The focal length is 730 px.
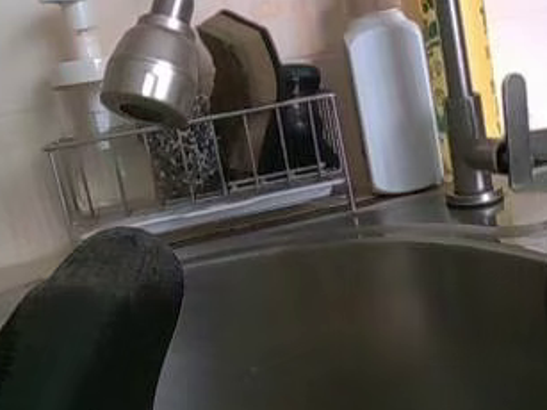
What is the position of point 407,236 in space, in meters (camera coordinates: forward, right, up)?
(0.461, 0.086, -0.020)

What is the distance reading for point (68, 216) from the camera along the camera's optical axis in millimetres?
520

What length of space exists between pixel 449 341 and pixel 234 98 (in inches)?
8.55

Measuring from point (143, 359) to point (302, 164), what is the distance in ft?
1.43

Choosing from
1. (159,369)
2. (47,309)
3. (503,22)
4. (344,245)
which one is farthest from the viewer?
(503,22)

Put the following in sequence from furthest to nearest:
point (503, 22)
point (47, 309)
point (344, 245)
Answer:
point (503, 22)
point (344, 245)
point (47, 309)

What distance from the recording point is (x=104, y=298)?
79mm

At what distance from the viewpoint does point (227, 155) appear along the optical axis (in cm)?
51.7

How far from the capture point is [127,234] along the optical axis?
98 mm

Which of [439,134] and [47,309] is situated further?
[439,134]

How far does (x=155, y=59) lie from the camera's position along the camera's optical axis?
30.7cm

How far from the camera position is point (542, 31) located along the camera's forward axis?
59.3 centimetres

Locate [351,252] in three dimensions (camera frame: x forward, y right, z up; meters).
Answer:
(0.473, 0.051, -0.031)

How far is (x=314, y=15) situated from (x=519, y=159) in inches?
8.32

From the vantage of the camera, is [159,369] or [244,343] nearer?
[159,369]

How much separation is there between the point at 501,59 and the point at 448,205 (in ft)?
0.56

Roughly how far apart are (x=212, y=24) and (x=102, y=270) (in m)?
0.44

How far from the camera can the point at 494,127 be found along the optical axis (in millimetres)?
558

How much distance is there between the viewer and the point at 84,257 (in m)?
0.09

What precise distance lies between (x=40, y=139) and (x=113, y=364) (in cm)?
51.2

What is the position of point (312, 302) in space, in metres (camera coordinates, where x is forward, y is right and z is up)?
(0.481, 0.026, -0.064)

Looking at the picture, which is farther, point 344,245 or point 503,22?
point 503,22

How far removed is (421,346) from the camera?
1.490ft
